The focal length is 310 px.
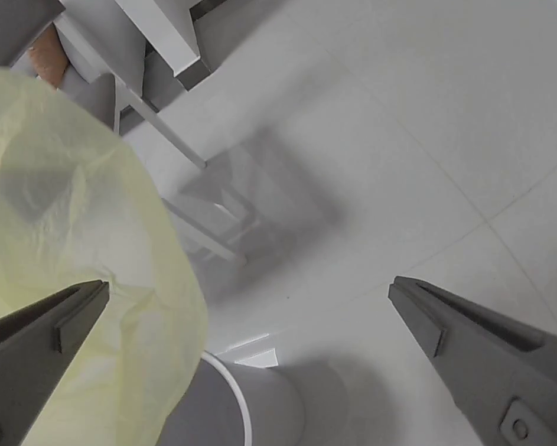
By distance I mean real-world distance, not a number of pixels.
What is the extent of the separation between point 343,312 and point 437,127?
0.449 meters

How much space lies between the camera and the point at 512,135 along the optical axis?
0.555 m

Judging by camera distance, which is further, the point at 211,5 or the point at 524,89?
the point at 211,5

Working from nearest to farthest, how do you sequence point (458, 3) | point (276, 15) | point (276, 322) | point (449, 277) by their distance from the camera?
point (449, 277) < point (276, 322) < point (458, 3) < point (276, 15)

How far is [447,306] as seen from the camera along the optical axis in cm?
8.2

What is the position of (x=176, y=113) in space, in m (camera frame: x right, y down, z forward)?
(-0.417, -0.431, 1.146)

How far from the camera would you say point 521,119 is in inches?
21.80

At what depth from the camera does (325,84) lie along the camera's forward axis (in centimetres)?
85.2

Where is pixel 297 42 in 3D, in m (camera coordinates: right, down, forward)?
(0.086, -0.660, 1.006)

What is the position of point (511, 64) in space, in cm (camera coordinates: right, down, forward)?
(60.2, -34.9, 60.1)

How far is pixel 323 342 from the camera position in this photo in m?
0.590

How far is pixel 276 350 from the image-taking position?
0.622 metres

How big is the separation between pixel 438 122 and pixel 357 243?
0.337m

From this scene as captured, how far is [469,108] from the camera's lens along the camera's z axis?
62.2 centimetres

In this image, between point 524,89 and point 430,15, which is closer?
point 524,89

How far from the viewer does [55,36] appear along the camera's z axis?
2.657ft

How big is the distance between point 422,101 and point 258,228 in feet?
1.681

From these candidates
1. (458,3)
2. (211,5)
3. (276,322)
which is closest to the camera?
(276,322)

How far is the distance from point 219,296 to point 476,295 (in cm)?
52.7

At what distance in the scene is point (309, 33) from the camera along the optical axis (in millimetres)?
1000

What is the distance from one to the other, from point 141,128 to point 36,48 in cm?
55.5

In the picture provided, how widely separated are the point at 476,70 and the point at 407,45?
9.00 inches
